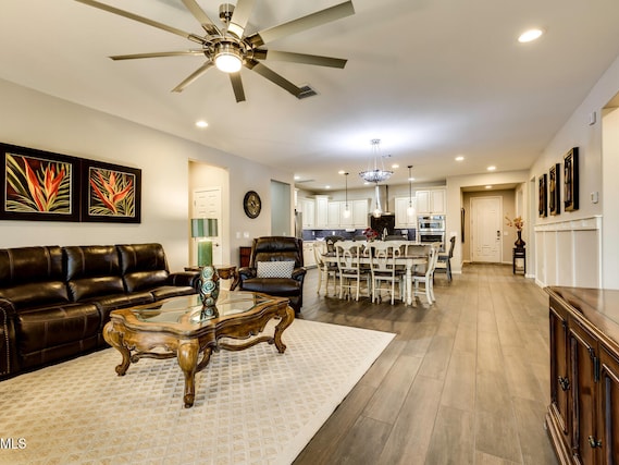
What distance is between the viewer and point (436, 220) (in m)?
8.77

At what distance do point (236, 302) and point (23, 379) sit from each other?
68.5 inches

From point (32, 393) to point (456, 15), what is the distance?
13.2 feet

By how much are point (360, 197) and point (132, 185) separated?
7.56 meters

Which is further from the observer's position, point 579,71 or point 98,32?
point 579,71

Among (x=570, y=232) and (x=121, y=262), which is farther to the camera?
(x=570, y=232)

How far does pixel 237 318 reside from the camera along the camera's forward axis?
2250 mm

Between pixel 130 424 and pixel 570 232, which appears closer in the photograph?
pixel 130 424

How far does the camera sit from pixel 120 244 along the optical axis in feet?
12.3

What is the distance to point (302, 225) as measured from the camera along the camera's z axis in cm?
1024

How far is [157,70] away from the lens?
8.97ft

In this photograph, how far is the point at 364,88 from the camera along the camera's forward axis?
3.19 m

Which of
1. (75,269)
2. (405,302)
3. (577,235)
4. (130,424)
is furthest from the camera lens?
(405,302)

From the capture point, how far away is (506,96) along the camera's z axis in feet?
11.4

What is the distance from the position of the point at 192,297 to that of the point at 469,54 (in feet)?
11.1

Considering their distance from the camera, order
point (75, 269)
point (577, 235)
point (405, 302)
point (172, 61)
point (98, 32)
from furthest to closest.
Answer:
point (405, 302) → point (577, 235) → point (75, 269) → point (172, 61) → point (98, 32)

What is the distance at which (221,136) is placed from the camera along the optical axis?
15.4ft

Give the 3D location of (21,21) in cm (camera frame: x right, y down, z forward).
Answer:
(-208, -152, 204)

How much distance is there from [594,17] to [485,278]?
6.13 meters

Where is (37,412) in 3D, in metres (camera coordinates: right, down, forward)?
(-1.76, 1.16, 1.84)

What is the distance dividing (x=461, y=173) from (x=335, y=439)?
797 centimetres

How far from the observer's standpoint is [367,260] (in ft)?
16.5

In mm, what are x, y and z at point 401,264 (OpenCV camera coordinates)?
(1458, 502, 4836)
